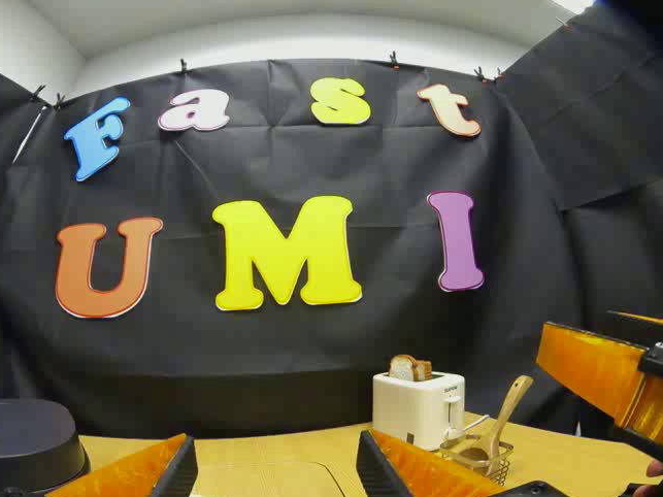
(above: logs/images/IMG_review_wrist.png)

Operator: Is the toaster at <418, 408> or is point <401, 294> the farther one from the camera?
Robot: Point <401, 294>.
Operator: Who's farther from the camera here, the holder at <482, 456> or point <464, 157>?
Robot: Point <464, 157>.
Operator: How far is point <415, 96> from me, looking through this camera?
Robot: 97.0 cm.
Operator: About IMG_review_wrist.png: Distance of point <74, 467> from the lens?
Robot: 16.3 cm.
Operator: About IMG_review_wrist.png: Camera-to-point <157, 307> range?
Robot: 68.2 cm.
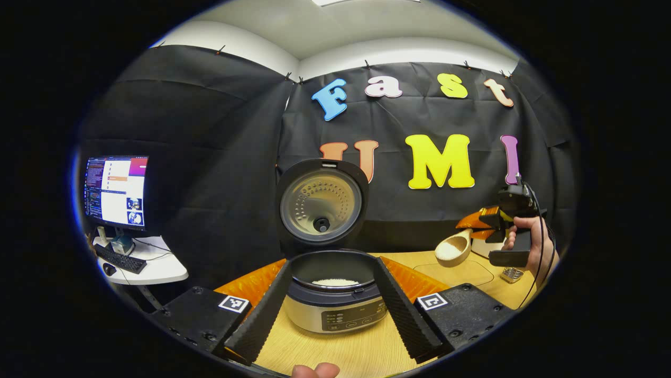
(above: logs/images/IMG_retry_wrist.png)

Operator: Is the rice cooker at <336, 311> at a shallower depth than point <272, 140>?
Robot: Yes.
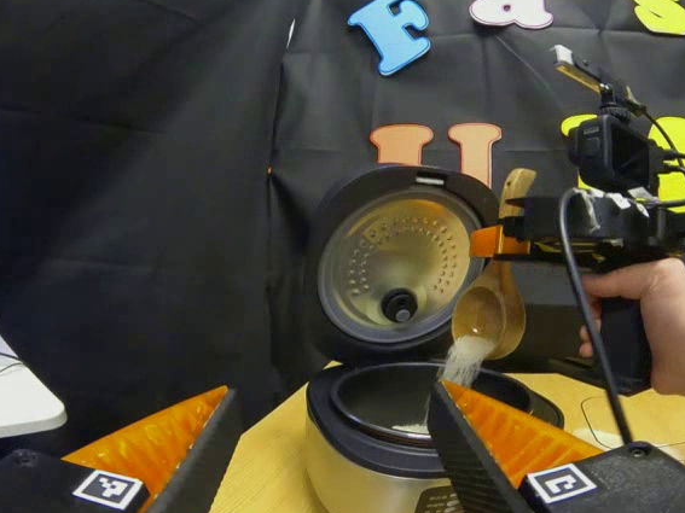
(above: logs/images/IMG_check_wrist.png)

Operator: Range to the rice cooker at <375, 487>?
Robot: 23.3 cm.
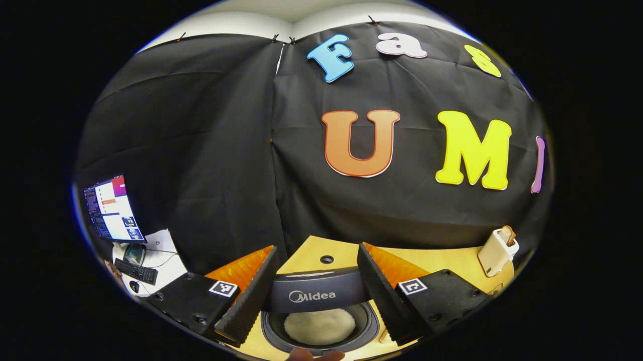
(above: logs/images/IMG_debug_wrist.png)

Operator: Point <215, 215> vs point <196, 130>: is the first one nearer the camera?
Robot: No.
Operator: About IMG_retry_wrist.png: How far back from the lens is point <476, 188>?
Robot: 59.0 cm.
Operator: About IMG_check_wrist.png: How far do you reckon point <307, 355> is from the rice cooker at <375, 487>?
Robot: 72.1 cm.
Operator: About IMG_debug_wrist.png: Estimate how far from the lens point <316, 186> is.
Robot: 69.5 cm.
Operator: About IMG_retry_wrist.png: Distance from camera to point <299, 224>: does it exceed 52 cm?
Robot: No.
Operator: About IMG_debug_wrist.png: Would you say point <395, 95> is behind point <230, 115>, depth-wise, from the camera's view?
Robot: No.
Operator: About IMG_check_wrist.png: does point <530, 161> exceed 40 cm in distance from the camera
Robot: Yes.
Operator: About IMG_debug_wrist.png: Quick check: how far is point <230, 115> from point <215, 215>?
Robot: 55.9 cm.
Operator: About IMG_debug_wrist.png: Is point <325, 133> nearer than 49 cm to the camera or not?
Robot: No.
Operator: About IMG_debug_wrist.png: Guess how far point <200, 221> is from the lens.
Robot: 61.7 cm.
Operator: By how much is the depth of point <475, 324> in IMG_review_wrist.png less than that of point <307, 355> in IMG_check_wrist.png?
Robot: 16.4 cm.
